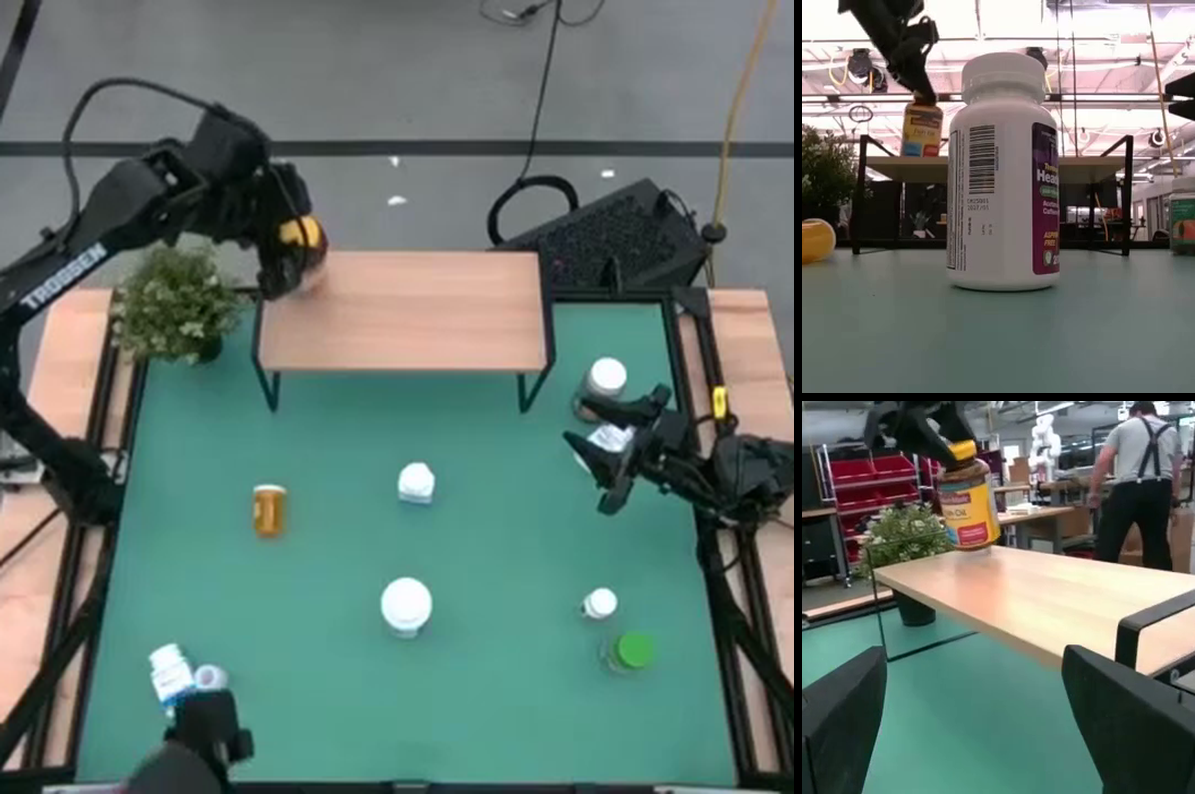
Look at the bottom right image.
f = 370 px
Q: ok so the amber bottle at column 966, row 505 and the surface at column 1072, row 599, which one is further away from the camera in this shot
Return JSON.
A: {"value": "amber bottle at column 966, row 505"}
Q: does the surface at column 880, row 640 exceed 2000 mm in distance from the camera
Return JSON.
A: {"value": false}
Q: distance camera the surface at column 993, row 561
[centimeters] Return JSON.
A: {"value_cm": 47.6}
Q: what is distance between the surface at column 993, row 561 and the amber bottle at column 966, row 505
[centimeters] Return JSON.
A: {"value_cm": 7.7}
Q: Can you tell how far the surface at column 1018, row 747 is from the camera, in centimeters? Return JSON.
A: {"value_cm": 36.9}
